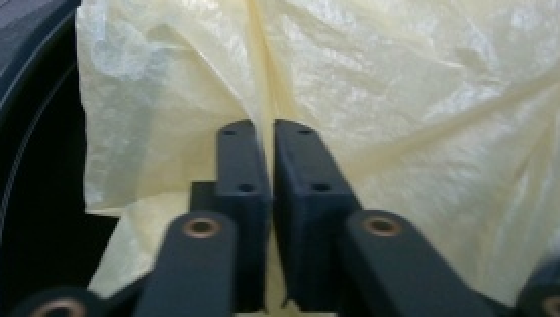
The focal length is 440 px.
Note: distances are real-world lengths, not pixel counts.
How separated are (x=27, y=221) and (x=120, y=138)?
0.043 meters

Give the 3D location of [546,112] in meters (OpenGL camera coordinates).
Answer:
(0.094, 0.017, -0.166)

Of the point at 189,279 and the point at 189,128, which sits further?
the point at 189,128

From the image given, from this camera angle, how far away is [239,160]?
0.297 ft

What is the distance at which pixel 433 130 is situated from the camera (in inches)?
6.01

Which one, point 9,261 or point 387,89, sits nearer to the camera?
point 9,261

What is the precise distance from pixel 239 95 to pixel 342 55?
53 millimetres

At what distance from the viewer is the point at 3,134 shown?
4.77 inches

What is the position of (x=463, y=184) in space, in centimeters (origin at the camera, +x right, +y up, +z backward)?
(5.9, -0.8, -15.2)

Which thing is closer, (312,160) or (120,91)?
(312,160)

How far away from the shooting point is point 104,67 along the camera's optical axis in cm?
11.4

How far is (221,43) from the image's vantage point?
0.120 m

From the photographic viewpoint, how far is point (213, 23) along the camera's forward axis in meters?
0.123

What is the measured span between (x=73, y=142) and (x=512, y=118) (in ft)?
0.510

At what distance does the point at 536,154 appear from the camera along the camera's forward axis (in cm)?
16.2

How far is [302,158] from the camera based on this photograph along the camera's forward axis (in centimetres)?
9.1

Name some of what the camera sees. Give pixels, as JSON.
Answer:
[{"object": "bag", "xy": [431, 39]}]
